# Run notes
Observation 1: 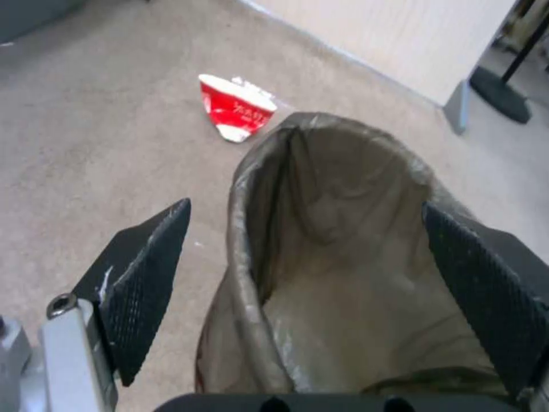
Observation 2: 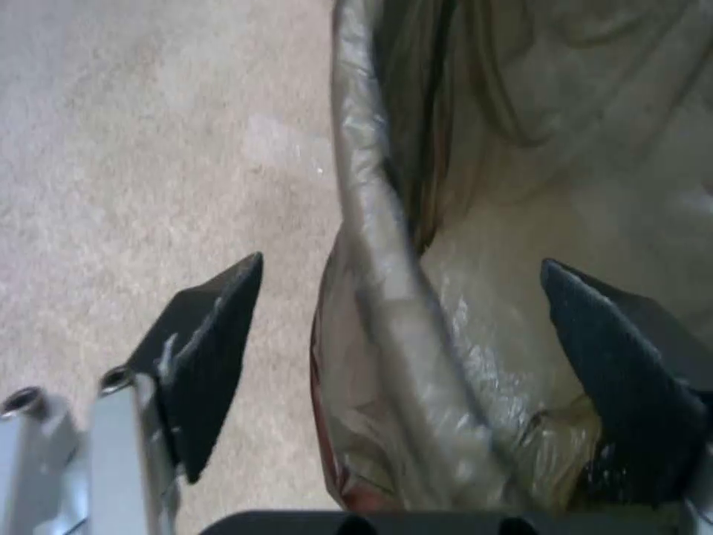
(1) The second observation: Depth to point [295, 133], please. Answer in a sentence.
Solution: I'd estimate 15.6 inches.
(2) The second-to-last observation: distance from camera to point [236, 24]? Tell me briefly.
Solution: Estimated at 36.3 inches.
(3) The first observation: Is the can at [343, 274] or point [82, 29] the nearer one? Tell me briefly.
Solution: The can at [343, 274], I think.
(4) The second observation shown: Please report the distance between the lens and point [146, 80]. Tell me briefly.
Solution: Looks like 15.4 inches.
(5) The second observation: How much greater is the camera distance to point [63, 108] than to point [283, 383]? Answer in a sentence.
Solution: That's about 2.5 inches.
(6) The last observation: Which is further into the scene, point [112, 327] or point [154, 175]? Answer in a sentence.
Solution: The farther one is point [154, 175].
